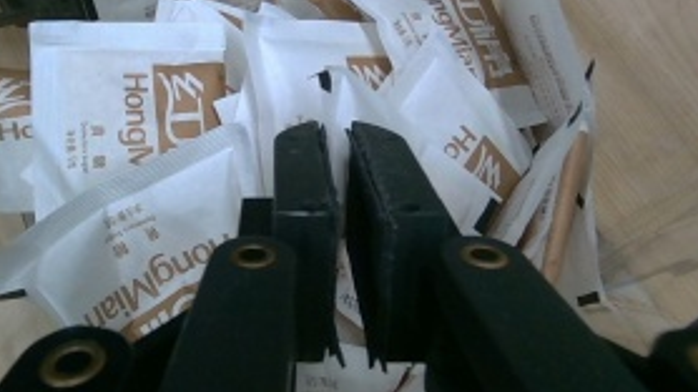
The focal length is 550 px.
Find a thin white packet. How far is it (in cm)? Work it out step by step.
Location: (126, 76)
Edges: (33, 120), (217, 120)
Apparent size = 217 - 33 = 184 px
Actual size ≈ 4.4 cm
Distance = focal length * actual size / apparent size = 550 * 4.4 / 184 = 13.2 cm
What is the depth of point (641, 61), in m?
0.220
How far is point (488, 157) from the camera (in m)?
0.143
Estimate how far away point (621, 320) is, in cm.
17.9
